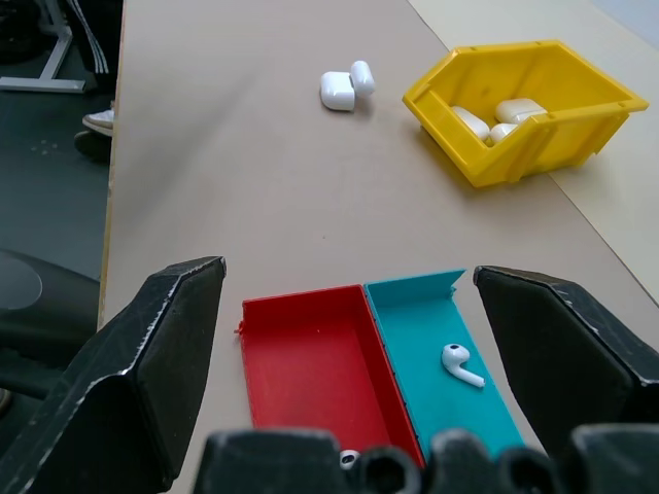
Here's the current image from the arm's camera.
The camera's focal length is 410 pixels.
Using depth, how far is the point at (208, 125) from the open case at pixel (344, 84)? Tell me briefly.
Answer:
Just about 0.136 metres.
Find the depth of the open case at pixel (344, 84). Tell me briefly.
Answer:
Its depth is about 0.391 metres.
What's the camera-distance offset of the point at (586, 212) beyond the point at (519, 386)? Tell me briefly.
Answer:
My estimate is 0.268 metres.
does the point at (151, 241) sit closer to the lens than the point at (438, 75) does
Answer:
Yes
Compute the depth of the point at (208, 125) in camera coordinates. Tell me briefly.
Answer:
It's roughly 0.351 metres from the lens.
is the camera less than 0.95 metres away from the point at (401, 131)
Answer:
Yes
